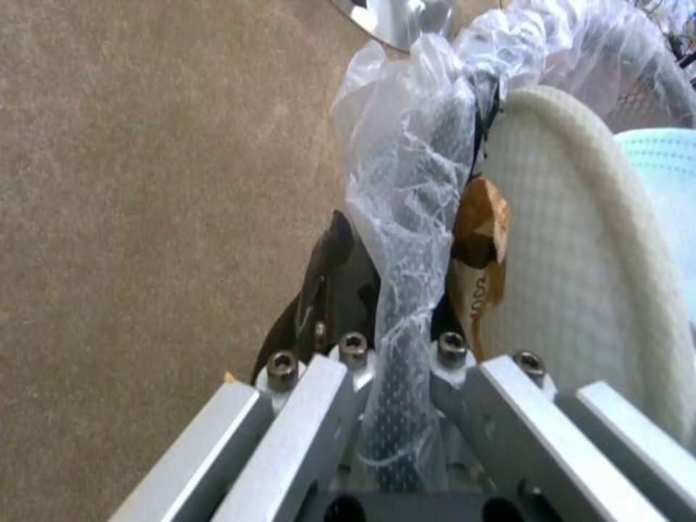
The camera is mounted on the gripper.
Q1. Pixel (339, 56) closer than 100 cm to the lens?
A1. yes

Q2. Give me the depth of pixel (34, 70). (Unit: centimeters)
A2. 42.9 cm

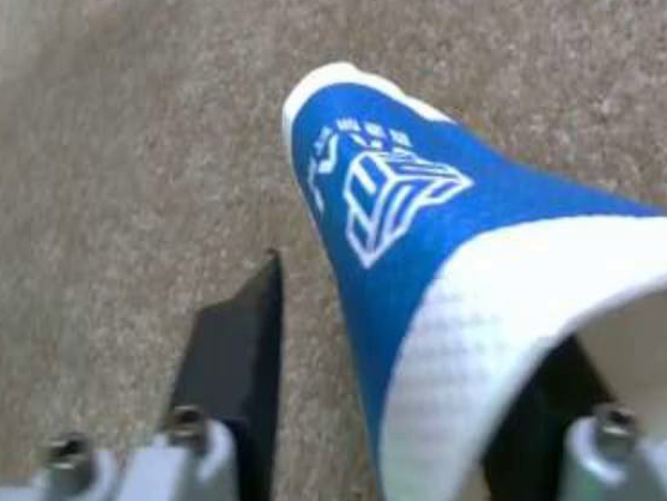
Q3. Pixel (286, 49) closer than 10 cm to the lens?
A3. no

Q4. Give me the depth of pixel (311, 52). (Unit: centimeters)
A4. 28.7 cm

